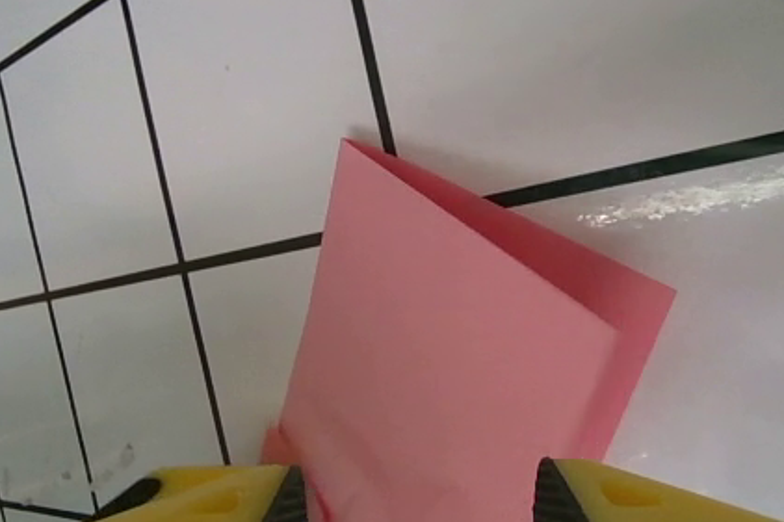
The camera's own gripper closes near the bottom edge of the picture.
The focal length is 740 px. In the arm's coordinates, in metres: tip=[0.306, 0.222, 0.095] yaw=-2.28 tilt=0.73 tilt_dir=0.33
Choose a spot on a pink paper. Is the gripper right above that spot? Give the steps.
Pink paper: pixel (476, 346)
Going straight down, the gripper lands at: (649, 348)
Error right in the image ≈ -0.042 m
Error up in the image ≈ -0.005 m
Image right, in the arm's axes = (cos(yaw), sin(yaw)) = (cos(-2.28), sin(-2.28)) = (-0.651, -0.759)
Image up, in the arm's axes = (-sin(yaw), cos(yaw)) = (0.759, -0.651)
Move = error right · image right + error up · image up = -0.042 · (-0.651, -0.759) + (-0.005) · (0.759, -0.651) = (0.024, 0.035) m
New position = tip + move = (0.306, 0.222) + (0.024, 0.035) = (0.330, 0.257) m
Distance to move = √(0.024² + 0.035²) = 0.042 m
Lined up (within 0.02 m)? 0.042 ≥ 0.02, so no
